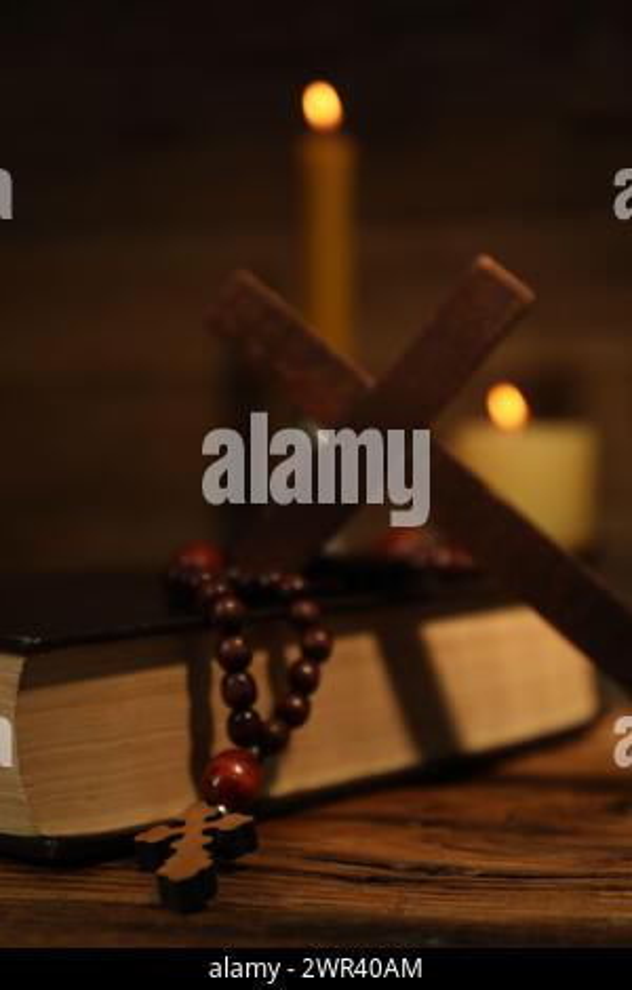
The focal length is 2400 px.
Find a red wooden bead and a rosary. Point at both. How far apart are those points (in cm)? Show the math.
Red wooden bead: pixel (232, 780), depth ≈ 59.2 cm
Rosary: pixel (245, 723), depth ≈ 60.8 cm
Offset across the image ≈ 1.3 cm
Depth offset = 60.8 - 59.2 = 1.6 cm
Distance = √(offset across the image² + depth offset²) = √(1.3² + 1.6²) = 2.1 cm
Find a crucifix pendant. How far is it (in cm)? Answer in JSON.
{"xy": [194, 854], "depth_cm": 55.5}
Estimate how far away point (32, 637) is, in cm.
57.4
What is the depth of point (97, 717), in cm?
58.7
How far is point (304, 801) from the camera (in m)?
0.64
